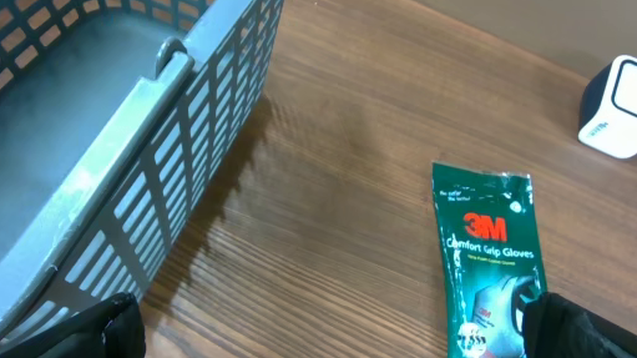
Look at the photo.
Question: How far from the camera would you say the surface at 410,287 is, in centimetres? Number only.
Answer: 43.9

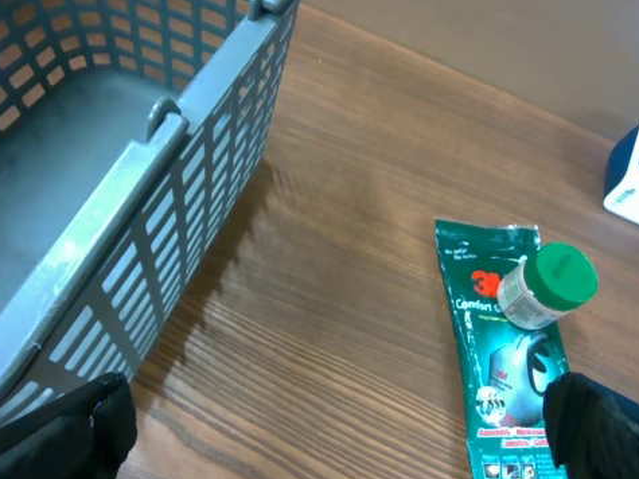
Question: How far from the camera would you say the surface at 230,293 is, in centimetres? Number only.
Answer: 44.3

